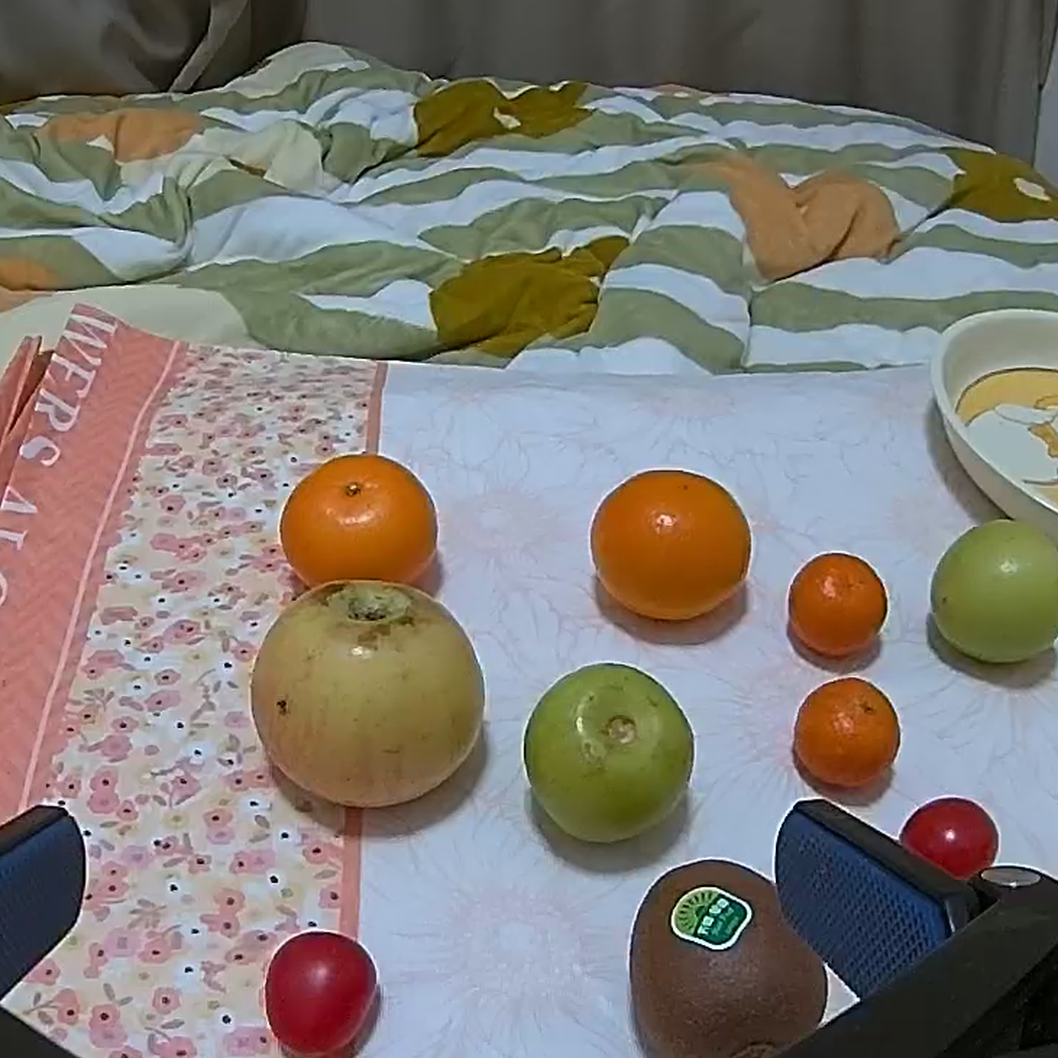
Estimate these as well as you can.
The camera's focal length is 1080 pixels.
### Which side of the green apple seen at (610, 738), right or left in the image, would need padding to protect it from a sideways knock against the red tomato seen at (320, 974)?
Left.

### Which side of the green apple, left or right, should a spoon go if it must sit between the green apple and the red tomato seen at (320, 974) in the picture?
Left.

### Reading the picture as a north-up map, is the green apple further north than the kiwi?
Yes.

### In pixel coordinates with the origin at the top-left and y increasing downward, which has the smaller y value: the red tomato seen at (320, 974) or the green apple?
The green apple.

